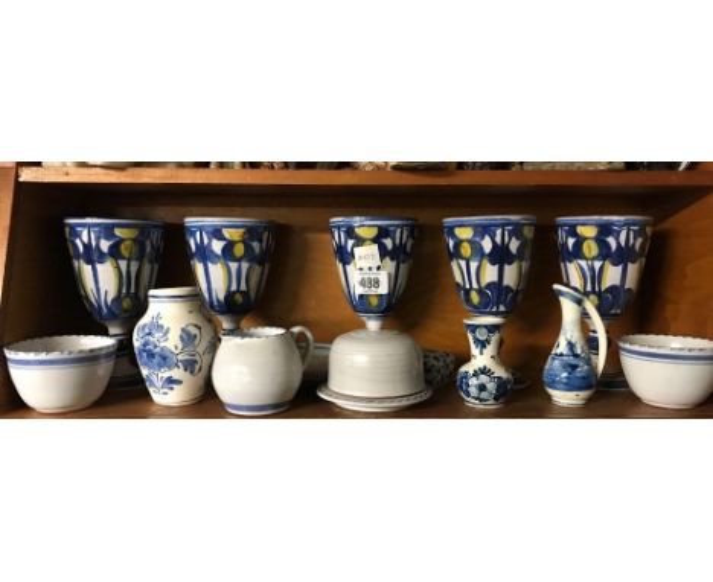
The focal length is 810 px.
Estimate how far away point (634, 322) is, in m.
0.88
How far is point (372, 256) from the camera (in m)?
0.77
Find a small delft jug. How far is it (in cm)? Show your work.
Position in the image: (575, 352)
Edge pixels: (570, 406), (578, 291)
Apparent span = √((578 − 570)² + (406 − 291)²) = 115 px
Real span ≈ 10.5 cm
Distance from the camera = focal length × real span ÷ apparent span = 810 × 10.5 ÷ 115 = 74.0 cm
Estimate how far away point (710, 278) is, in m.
0.77
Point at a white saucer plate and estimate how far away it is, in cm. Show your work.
Position in the image: (372, 401)
Edge pixels: (317, 393), (430, 396)
Apparent span = √((430 − 317)² + (396 − 393)²) = 113 px
Real span ≈ 10.1 cm
Distance from the camera = focal length × real span ÷ apparent span = 810 × 10.1 ÷ 113 = 72.4 cm
